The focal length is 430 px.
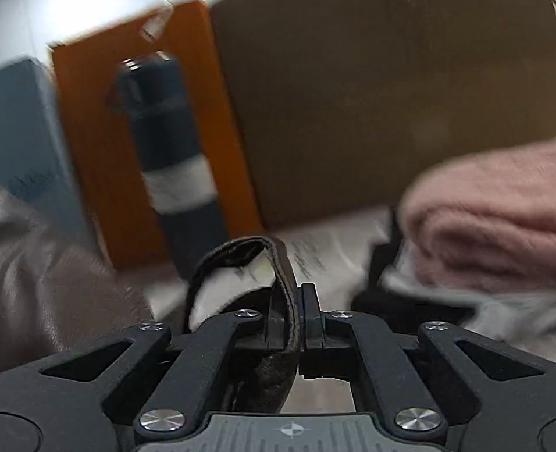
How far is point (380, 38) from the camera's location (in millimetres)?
409

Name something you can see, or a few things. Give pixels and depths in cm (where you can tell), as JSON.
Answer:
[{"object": "brown cardboard box", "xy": [391, 94], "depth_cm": 43.1}, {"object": "garment", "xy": [13, 274]}]

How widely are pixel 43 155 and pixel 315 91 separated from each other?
0.30m

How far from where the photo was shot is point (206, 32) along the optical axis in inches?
16.64

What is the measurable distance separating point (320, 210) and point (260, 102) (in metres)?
0.14

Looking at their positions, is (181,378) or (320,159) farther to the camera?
(320,159)

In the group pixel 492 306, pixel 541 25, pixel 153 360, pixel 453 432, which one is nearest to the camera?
pixel 453 432

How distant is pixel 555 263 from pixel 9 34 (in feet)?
15.08

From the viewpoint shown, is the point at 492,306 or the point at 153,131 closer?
the point at 492,306

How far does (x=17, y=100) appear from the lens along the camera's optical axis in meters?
0.39

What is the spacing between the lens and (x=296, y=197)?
491mm

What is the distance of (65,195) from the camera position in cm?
43.9

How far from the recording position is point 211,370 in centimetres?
7.3

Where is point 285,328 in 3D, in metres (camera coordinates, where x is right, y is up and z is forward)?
(0.002, -0.024, 0.098)

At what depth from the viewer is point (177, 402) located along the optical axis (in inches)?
2.55

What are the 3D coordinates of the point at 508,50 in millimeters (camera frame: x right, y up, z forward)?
(248, 184, 394)

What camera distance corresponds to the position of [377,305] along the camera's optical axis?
0.26m

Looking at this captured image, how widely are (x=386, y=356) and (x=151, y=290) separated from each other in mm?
388
